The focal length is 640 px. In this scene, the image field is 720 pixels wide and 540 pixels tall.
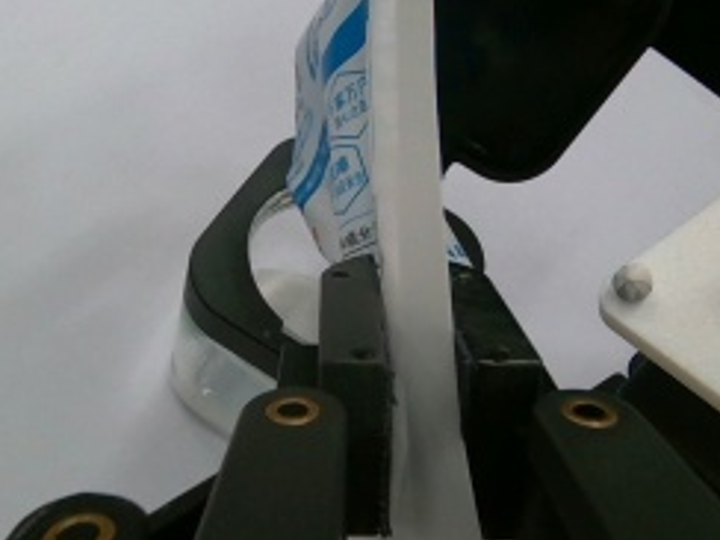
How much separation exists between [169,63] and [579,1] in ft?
0.68

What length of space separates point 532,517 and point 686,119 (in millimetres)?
419

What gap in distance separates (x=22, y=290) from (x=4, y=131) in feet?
0.25

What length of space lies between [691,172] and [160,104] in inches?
12.33

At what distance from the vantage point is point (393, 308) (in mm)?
96

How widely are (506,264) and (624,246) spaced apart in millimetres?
78

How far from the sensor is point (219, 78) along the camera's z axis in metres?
0.32

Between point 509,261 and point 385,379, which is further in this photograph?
point 509,261

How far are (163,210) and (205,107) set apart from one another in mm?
64

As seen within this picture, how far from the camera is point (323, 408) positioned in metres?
0.07

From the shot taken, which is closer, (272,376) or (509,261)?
(272,376)

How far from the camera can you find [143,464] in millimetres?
210

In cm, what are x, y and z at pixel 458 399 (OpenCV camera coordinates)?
(1.3, 1.8, 8.7)

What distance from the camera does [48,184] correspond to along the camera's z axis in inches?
10.02

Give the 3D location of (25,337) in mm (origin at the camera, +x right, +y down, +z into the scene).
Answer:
(-118, 24, 220)

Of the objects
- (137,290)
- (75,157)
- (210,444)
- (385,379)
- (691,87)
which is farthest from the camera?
(691,87)

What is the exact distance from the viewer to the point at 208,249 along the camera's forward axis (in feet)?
0.55

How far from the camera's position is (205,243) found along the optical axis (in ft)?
0.55

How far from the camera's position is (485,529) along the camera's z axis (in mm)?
84

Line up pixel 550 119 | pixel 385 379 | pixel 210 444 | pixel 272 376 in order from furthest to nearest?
pixel 210 444 > pixel 550 119 > pixel 272 376 > pixel 385 379

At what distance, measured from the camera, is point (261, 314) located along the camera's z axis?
0.16 meters

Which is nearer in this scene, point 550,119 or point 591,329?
point 550,119

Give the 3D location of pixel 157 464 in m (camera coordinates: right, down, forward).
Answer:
(-0.069, 0.066, 0.212)
